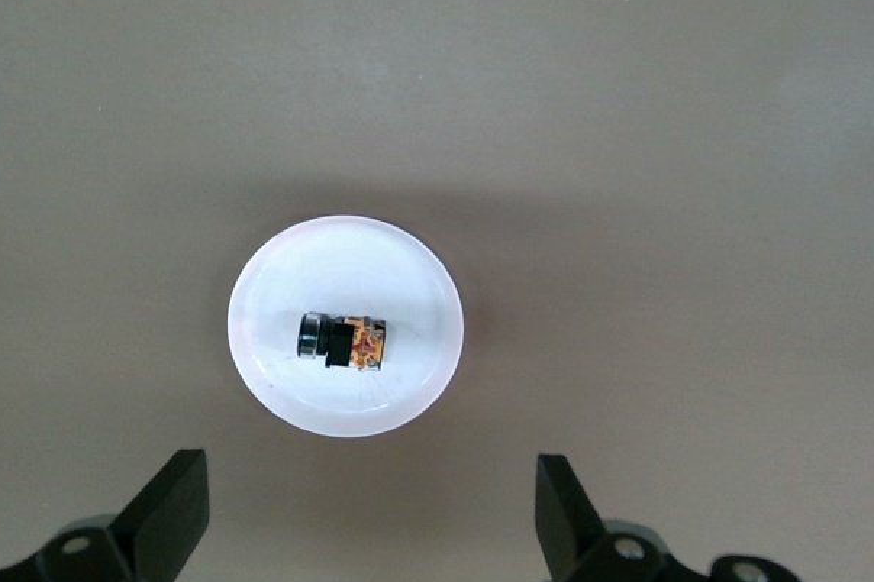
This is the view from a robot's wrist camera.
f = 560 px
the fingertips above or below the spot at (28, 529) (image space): Above
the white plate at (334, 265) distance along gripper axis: 28.3 centimeters
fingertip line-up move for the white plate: Left: 4.9 centimeters and up: 2.6 centimeters
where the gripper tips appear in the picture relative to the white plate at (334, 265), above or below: Below
